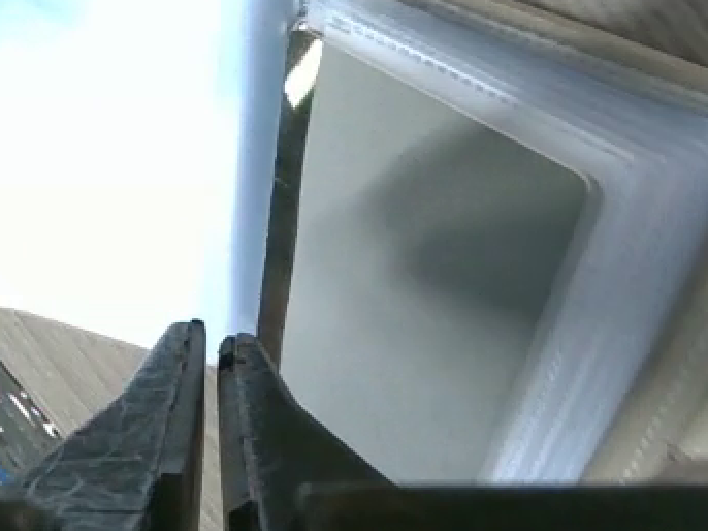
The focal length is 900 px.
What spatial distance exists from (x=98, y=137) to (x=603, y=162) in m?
0.092

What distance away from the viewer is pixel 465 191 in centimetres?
13.3

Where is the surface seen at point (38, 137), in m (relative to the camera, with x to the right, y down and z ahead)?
(-0.062, -0.025, 0.167)

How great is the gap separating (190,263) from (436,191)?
63mm

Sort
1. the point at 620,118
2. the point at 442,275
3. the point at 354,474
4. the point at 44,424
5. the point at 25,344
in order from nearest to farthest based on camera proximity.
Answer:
the point at 354,474 < the point at 620,118 < the point at 442,275 < the point at 25,344 < the point at 44,424

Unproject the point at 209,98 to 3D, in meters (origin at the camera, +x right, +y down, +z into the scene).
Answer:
(-0.025, -0.029, 0.153)

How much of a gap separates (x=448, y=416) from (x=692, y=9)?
0.247 feet

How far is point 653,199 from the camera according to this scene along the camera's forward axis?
0.120m

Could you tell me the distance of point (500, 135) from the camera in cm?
12.6

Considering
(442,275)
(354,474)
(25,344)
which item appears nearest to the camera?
(354,474)

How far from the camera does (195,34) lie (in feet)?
0.480

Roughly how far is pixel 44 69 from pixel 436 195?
0.076 meters

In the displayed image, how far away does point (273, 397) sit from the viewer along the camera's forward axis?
109mm

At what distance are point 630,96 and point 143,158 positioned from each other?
8.6 centimetres

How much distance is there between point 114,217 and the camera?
17.6 cm

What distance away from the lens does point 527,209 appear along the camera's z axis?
5.04 inches

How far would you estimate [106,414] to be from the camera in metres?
0.101

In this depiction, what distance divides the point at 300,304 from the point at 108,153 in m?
0.047

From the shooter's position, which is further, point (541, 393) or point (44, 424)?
point (44, 424)

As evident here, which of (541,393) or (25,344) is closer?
(541,393)

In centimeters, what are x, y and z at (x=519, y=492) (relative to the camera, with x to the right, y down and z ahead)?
(0.6, 0.9, 3.7)

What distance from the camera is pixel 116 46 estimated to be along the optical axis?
0.494 feet

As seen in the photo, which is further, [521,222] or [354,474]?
[521,222]
